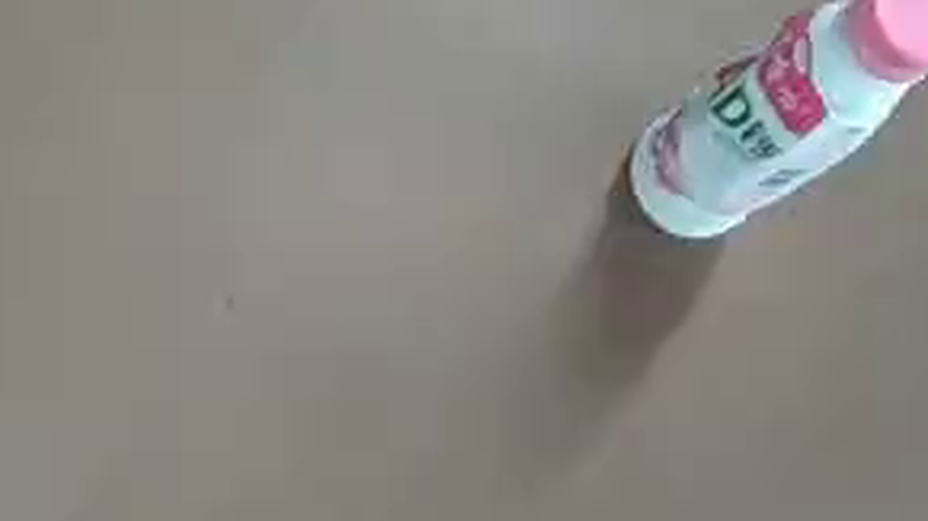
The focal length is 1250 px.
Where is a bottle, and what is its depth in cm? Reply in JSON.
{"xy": [756, 135], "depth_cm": 52.4}
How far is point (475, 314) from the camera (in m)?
0.61
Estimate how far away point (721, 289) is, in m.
0.64
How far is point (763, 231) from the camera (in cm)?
65.0
